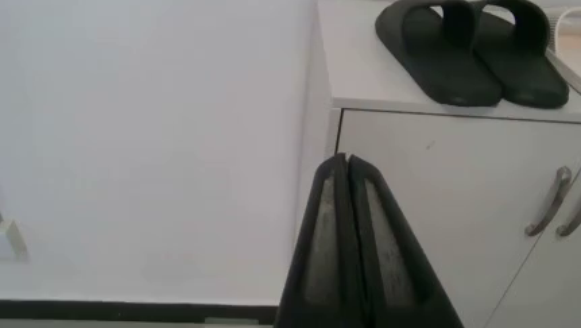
in the picture how much farther away the spot at pixel 88,216 is than the spot at pixel 209,39
[1] 12.0 cm
[2] 52.1 cm
[3] 25.0 cm
[4] 5.7 cm
1
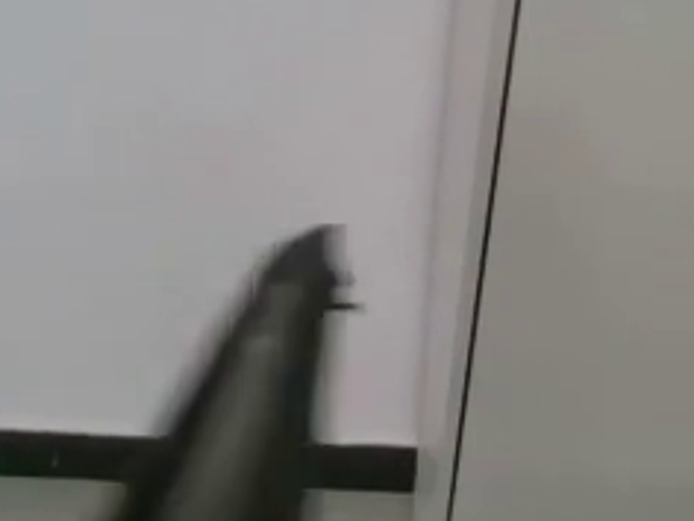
in the picture how much farther away the spot at pixel 363,360 is than the spot at pixel 310,10
[1] 27.2 cm
[2] 7.2 cm
[3] 14.0 cm
[4] 52.6 cm
3
